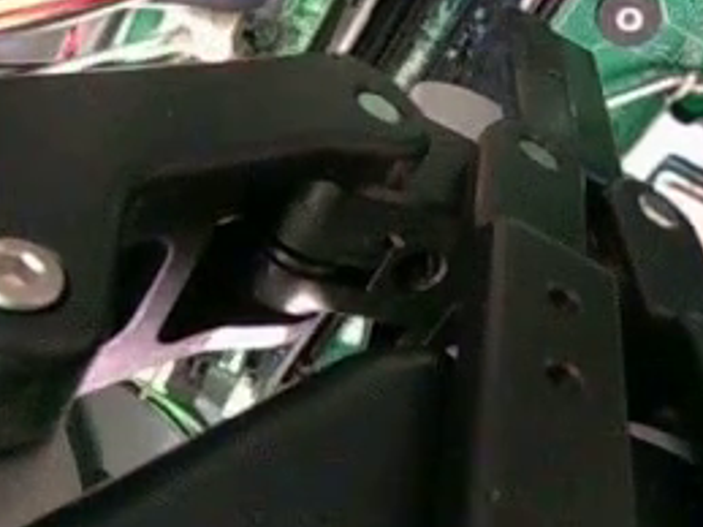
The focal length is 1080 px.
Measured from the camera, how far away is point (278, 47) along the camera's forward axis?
0.207 metres

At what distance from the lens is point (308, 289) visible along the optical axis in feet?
0.386

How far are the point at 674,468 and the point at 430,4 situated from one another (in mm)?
122

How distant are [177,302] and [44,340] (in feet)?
0.129

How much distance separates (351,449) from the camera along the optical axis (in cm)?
8.1

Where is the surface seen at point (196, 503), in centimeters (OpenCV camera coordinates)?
(-1.0, 1.5, 7.2)

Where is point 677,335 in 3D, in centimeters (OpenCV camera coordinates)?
(3.2, 0.7, 10.4)

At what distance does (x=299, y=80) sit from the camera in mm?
118

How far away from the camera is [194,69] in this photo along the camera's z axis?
0.360 feet

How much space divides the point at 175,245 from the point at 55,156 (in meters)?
0.017

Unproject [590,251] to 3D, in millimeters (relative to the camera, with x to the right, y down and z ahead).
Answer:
(28, -1, 124)

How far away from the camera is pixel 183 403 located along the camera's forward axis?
0.261m

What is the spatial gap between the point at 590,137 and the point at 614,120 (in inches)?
2.47

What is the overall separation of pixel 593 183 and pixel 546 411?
59mm

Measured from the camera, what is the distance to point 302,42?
0.672 feet

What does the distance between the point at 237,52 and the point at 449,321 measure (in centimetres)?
10.6

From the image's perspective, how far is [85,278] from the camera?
0.264ft

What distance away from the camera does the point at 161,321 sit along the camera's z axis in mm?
113
